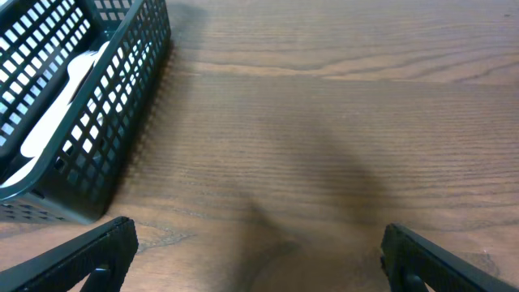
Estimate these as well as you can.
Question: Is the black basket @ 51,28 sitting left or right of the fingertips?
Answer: Left

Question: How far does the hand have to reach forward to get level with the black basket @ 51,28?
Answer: 0.236 m

